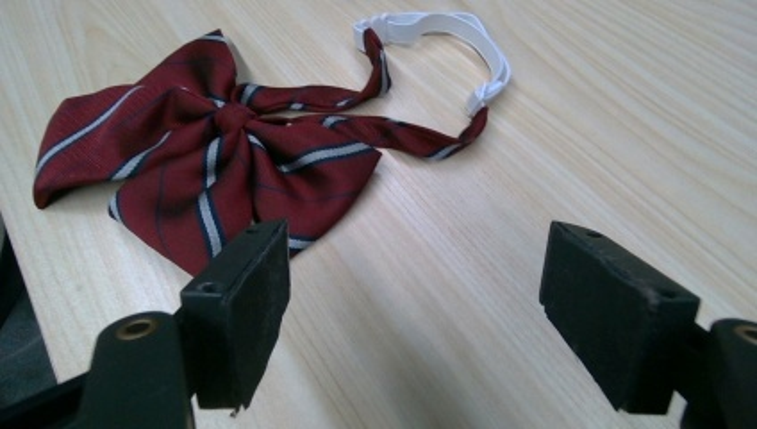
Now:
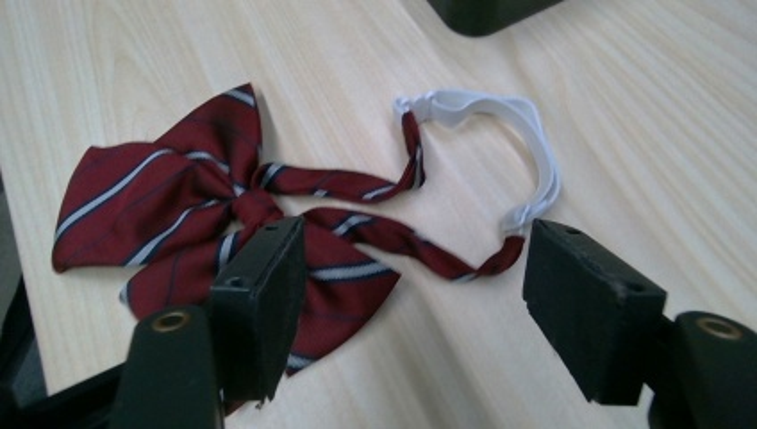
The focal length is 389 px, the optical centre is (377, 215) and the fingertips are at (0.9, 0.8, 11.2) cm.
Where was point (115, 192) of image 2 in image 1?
[95, 124]
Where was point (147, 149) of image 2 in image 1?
[126, 88]
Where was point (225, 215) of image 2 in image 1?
[209, 126]
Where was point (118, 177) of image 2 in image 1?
[99, 113]
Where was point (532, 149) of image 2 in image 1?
[481, 50]
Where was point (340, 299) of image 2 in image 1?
[327, 178]
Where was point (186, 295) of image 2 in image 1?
[176, 197]
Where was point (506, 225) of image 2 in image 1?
[469, 110]
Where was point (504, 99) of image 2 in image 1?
[450, 14]
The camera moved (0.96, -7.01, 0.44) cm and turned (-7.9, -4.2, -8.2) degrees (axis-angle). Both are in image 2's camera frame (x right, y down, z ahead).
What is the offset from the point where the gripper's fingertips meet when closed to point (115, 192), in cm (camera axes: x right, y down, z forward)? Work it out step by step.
Match in image 1: (95, 124)
Lens distortion: small
Without the rotation = (95, 124) rotated by (7.9, 4.2, 8.2) degrees = (143, 33)
Shift in y = 33 - 192 = -159 px
Pixels from centre = 33 - 215 = -182 px
Depth = (focal length × move down - pixels from centre × move ahead) / shift = (389 × (-7.01) - (-182) × 0.44) / (-159) = (-2726.89 - (-80.08)) / (-159) = -2646.81 / (-159) = 16.6 cm
Right of the camera ≈ -11.3 cm
Down from the camera ≈ -1.0 cm
Offset = (right, down, depth) - fingertips = (-11.3, -1.0, 16.6) - (0.9, 0.8, 11.2) = (-12.2, -1.8, 5.4) cm
Between the fingers? no
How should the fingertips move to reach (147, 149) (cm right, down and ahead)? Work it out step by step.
Match in image 1: (126, 88)
Lens distortion: small
Without the rotation = (126, 88) rotated by (7.9, 4.2, 8.2) degrees = (175, -2)
Shift in y = -2 - 149 = -151 px
Pixels from centre = -2 - 215 = -217 px
Depth = (focal length × move down - pixels from centre × move ahead) / shift = (389 × (-7.01) - (-217) × 0.44) / (-151) = (-2726.89 - (-95.48)) / (-151) = -2631.41 / (-151) = 17.4 cm
Right of the camera = (x - centre x) × depth / focal length = (147 - 377) × 17.4 / 389 = -10.3 cm
Down from the camera = (y - centre y) × depth / focal length = (149 - 215) × 17.4 / 389 = -3.0 cm
Offset = (right, down, depth) - fingertips = (-10.3, -3.0, 17.4) - (0.9, 0.8, 11.2) = (-11.2, -3.8, 6.2) cm
Between the fingers? no
